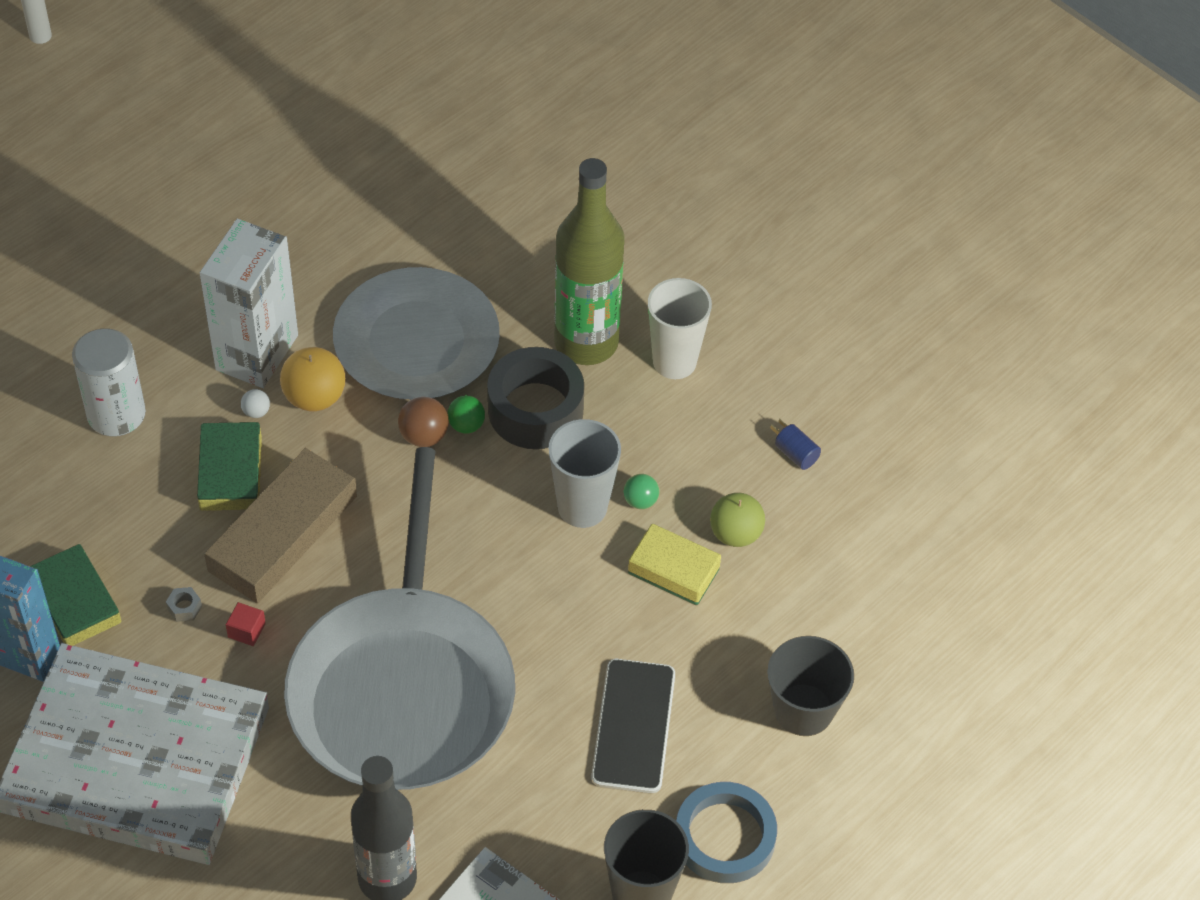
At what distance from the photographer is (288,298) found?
283.3cm

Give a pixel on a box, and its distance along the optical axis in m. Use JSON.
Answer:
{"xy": [249, 302], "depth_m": 2.731}

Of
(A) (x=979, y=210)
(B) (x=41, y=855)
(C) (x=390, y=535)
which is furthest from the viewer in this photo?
(A) (x=979, y=210)

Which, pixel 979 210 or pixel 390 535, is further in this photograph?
pixel 979 210

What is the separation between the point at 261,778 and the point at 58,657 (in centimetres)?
25.2

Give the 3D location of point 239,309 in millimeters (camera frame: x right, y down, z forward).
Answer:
(-398, -155, 2751)

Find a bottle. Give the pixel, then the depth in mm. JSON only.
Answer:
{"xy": [589, 273], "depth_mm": 2754}

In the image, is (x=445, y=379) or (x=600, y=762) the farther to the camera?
(x=445, y=379)

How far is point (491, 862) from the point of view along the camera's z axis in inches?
99.11

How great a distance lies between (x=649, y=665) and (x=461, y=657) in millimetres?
201

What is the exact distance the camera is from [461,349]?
9.502 ft

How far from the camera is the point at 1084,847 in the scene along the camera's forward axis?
2558 mm

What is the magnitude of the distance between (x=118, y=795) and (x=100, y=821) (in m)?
0.033

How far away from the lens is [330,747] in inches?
102.18

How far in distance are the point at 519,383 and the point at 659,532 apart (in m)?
0.268

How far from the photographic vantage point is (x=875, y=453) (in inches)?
111.55

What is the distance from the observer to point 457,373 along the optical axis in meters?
2.867

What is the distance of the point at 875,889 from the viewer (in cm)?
252.5

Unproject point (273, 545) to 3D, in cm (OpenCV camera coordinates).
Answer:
(-35.3, 10.3, 269.5)
